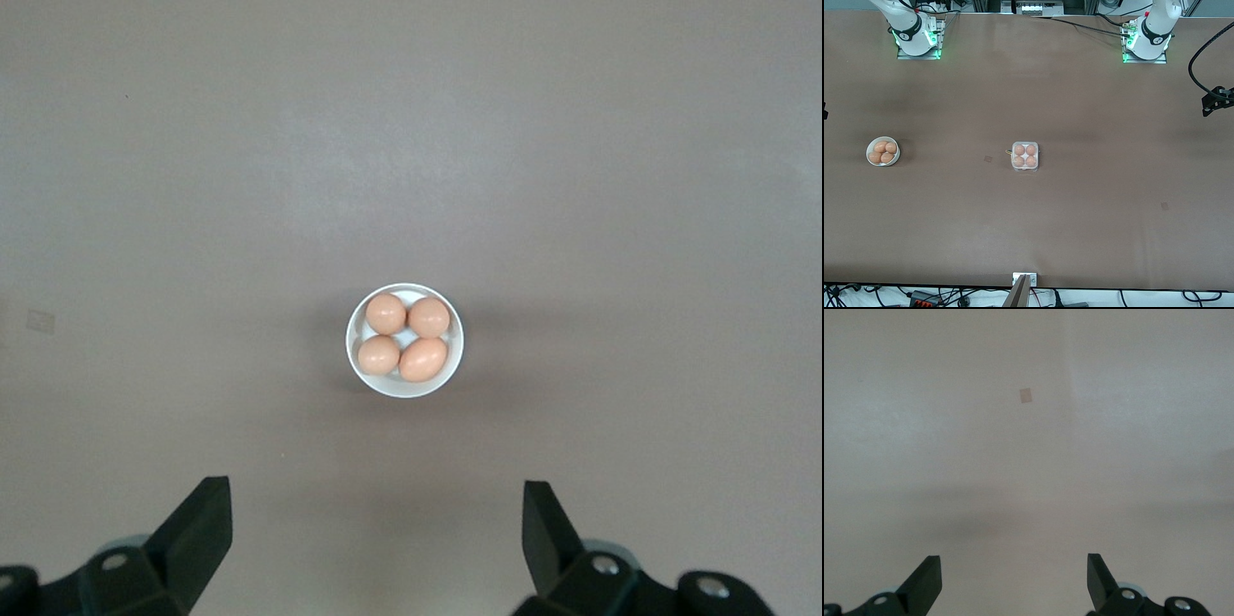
Looking down the gripper's axis, the fingertips are behind the round white bowl at 408,392 by 35.1 centimeters.
The left/right displacement of the round white bowl at 408,392 relative to the tool tip is 0.7 centimeters right.
